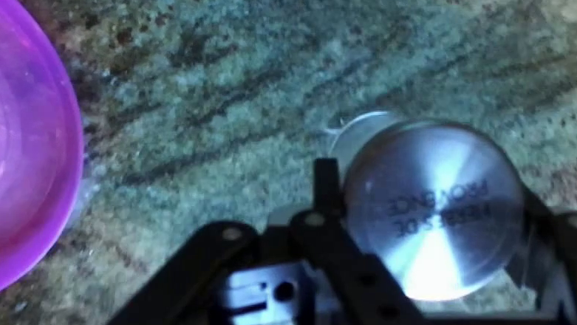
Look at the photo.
[request] How much depth separates the point at column 258, row 311 from the point at column 462, row 108, in mm? Leave out the unit.
[reply] 166
[request] closer one? the point at column 161, row 131 / the point at column 327, row 180
[reply] point at column 327, row 180
[request] Give me the depth of the point at column 151, row 200. In mm, please. Leave out the unit.
[reply] 292
[request] How far is the point at column 215, row 36 located from the point at column 327, row 180, in mm? Leave out the unit.
[reply] 147
[request] distance camera the point at column 312, row 115
In mm, please. Leave out the unit.
[reply] 284
[request] Need depth of the point at column 215, row 36 from the camera. In mm, please. Leave out the unit.
[reply] 269
